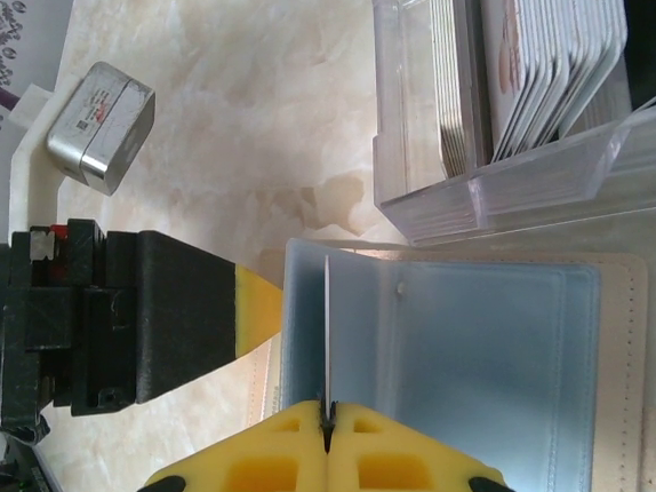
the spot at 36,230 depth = 15.0 cm.
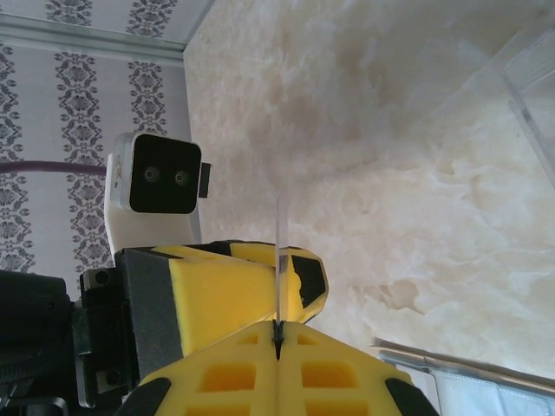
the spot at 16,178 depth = 62.0 cm.
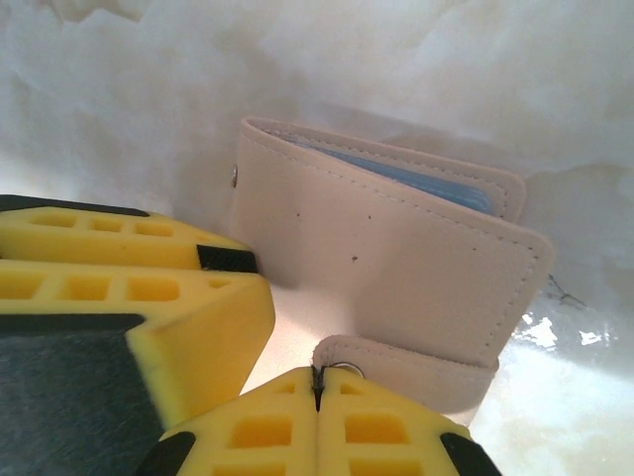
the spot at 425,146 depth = 9.5 cm.
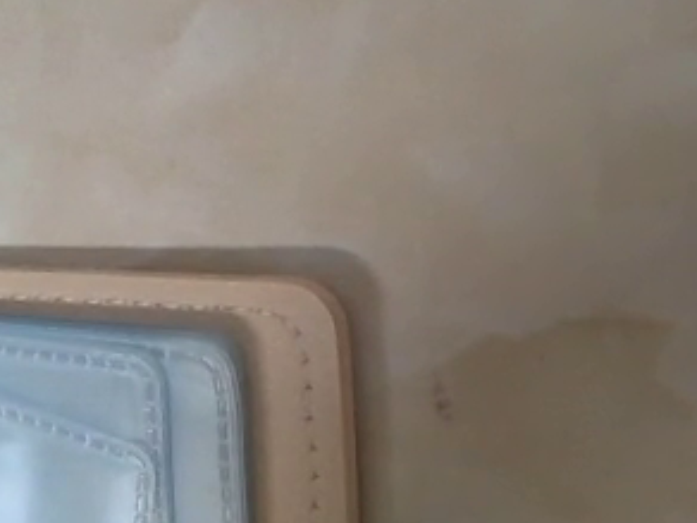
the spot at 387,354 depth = 8.7 cm.
